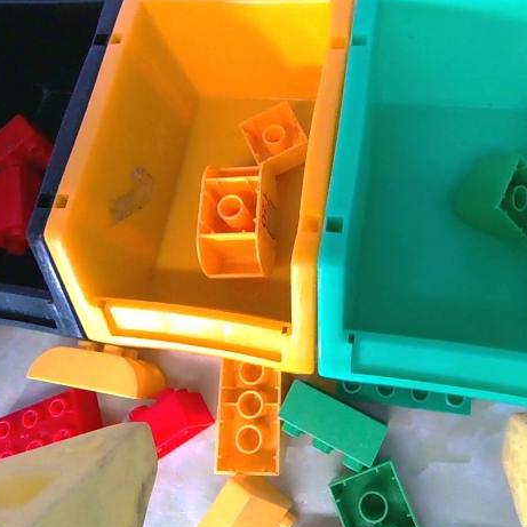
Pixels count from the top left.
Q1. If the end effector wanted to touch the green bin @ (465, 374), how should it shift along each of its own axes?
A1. right 6.2 cm, then down 5.3 cm, then forward 8.8 cm

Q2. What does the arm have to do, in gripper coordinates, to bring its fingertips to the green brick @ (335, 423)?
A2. right 0.5 cm, then down 7.7 cm, then forward 8.4 cm

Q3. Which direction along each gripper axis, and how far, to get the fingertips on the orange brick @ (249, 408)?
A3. left 3.7 cm, then down 8.7 cm, then forward 10.4 cm

